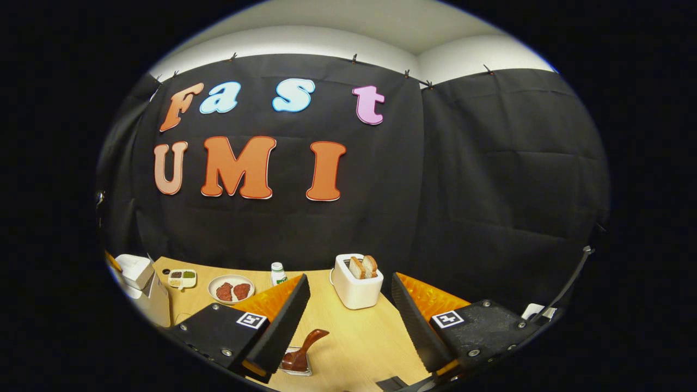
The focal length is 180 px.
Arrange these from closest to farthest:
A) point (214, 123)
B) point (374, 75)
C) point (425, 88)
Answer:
point (214, 123), point (374, 75), point (425, 88)

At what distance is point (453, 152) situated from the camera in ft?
2.471

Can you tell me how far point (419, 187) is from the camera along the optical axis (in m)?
0.961

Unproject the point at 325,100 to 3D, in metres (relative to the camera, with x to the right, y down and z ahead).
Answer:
(-0.120, -0.547, 0.722)

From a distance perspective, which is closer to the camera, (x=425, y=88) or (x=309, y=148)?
(x=309, y=148)

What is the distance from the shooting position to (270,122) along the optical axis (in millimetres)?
664

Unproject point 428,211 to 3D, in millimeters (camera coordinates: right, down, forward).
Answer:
(422, 76, 865)

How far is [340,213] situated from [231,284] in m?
0.647

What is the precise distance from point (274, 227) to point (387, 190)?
0.608 metres

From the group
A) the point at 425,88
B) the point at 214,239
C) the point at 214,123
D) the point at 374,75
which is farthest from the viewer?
the point at 425,88

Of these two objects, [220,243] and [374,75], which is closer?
[220,243]

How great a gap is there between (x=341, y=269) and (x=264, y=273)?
0.424 m

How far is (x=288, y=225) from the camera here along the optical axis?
30.62 inches

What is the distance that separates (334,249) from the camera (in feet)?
2.863

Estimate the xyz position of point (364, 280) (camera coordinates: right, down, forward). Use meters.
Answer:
(0.042, 0.277, 0.470)

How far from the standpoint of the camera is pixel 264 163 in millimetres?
692

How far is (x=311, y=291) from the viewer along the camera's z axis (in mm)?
598

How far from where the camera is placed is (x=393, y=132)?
0.859m

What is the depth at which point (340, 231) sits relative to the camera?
86.5 cm

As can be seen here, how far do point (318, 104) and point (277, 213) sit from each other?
0.622 metres

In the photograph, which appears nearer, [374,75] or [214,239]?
[214,239]

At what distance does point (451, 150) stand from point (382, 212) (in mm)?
533

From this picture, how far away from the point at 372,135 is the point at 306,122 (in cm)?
33.9
